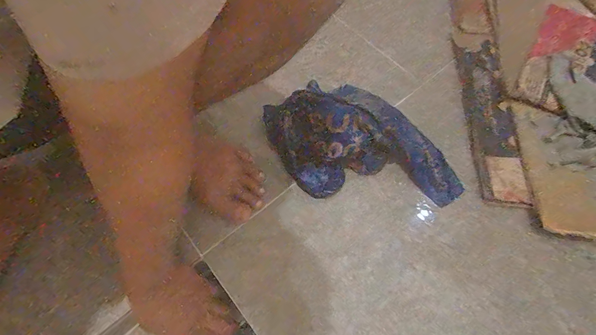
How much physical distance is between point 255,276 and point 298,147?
0.206 meters

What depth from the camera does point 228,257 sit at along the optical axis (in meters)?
0.475

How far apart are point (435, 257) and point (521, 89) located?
1.245ft

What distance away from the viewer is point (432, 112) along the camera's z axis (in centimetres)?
59.1

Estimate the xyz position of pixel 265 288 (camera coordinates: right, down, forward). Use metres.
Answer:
(-0.048, 0.177, 0.464)

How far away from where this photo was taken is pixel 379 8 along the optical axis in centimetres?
74.2

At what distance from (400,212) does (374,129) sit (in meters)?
0.142

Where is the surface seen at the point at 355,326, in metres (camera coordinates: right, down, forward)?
(0.078, 0.217, 0.434)

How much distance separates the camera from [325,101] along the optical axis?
514mm

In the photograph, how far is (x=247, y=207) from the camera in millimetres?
494

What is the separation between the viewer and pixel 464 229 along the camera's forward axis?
0.497m

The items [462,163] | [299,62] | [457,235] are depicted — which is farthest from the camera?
[299,62]

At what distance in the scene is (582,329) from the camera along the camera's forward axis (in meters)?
0.441

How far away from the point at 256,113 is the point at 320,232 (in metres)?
0.226

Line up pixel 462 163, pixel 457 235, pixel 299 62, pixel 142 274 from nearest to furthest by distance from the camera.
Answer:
pixel 142 274, pixel 457 235, pixel 462 163, pixel 299 62

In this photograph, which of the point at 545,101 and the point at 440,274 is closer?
the point at 440,274

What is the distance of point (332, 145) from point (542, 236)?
35.0 centimetres

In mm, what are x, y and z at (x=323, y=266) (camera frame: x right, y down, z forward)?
(37, 147, 470)

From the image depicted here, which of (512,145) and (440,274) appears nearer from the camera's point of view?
(440,274)

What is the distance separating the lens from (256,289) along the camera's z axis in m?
0.462

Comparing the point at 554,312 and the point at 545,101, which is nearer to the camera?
the point at 554,312

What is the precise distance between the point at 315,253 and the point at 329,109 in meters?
0.222

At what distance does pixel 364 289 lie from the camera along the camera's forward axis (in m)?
0.455
